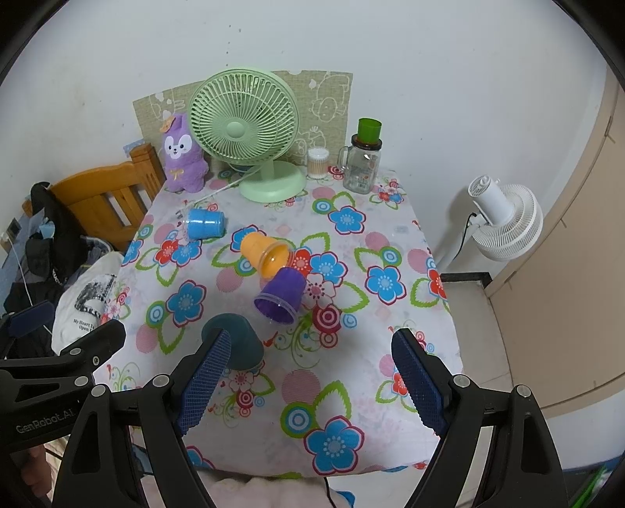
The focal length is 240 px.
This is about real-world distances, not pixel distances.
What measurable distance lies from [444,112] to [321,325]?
660mm

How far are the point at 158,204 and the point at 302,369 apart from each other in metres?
0.582

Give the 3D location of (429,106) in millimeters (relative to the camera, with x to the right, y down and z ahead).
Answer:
(327, -445, 495)

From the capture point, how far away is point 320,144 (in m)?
0.615

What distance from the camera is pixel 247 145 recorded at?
1.299 feet

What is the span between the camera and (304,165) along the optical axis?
0.660 m

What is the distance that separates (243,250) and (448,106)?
66.8 cm

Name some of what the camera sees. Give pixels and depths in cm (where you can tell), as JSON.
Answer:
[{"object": "purple cup", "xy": [281, 293], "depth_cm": 34.7}, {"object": "blue cup", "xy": [205, 225], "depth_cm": 45.7}, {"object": "dark green cup", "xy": [234, 340]}, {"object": "white floor fan", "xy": [504, 219], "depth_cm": 55.9}, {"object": "orange cup", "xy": [264, 250], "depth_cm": 39.0}]

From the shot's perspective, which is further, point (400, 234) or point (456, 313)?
point (456, 313)

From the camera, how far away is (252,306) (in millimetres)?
406

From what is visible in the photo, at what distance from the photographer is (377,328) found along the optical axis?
387 millimetres

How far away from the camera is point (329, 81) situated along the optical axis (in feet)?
1.514

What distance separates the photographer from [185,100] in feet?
1.503

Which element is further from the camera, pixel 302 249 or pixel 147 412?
pixel 302 249

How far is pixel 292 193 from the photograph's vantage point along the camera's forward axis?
573 millimetres

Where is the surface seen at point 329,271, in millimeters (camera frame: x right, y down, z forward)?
(36, 8, 450)

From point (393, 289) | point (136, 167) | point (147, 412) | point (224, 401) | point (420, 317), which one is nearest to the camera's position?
point (147, 412)

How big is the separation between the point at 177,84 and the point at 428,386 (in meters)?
0.733
